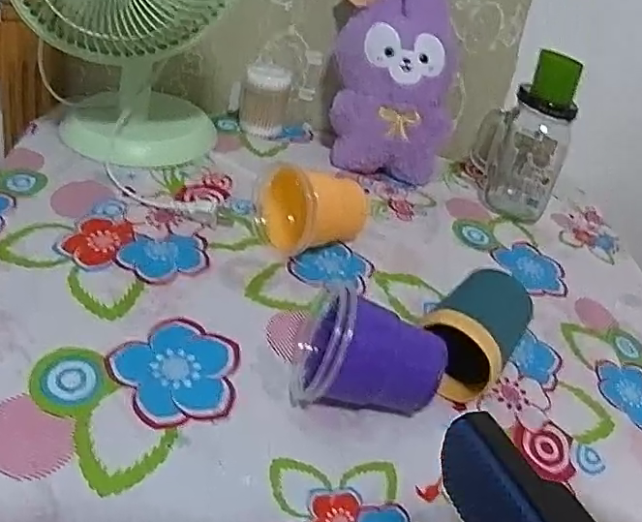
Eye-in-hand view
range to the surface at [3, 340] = 34.4 centimeters
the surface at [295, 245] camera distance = 48.8 centimeters
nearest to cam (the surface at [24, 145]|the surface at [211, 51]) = the surface at [24, 145]
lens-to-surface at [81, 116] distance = 59.4 centimeters
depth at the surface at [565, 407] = 42.0 centimeters
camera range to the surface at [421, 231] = 58.4 centimeters
